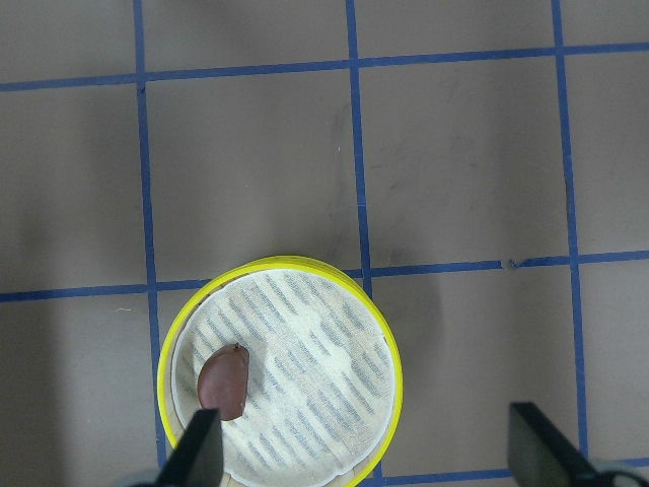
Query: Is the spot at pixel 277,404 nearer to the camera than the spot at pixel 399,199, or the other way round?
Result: That would be the spot at pixel 277,404.
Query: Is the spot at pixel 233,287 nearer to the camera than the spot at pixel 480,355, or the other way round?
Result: That would be the spot at pixel 233,287.
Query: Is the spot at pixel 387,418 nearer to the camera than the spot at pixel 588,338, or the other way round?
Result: That would be the spot at pixel 387,418.
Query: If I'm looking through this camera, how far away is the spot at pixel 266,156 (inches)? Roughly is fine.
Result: The spot at pixel 266,156 sits about 21 in away.
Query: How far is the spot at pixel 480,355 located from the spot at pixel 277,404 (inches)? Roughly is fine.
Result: My estimate is 9 in.
